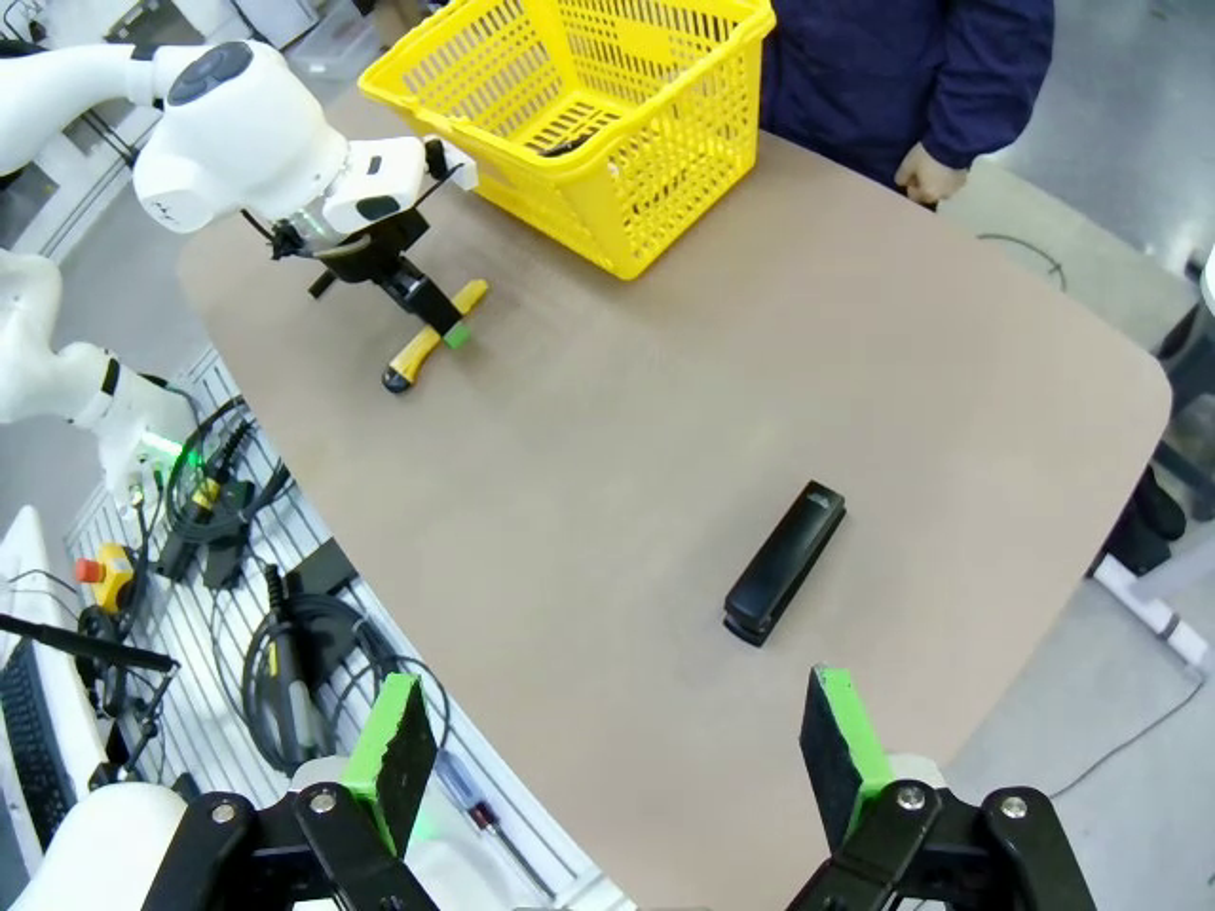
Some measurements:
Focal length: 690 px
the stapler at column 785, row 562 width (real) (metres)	0.04
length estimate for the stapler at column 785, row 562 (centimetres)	12
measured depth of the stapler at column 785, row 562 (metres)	0.44
